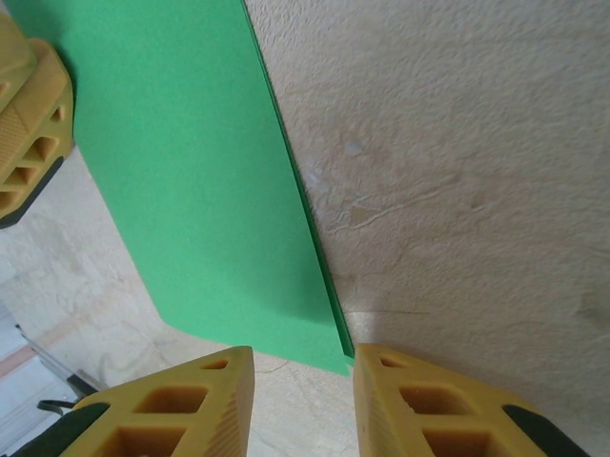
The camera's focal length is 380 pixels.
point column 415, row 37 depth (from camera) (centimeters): 6
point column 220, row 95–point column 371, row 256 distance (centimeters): 5
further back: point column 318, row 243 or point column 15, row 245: point column 15, row 245
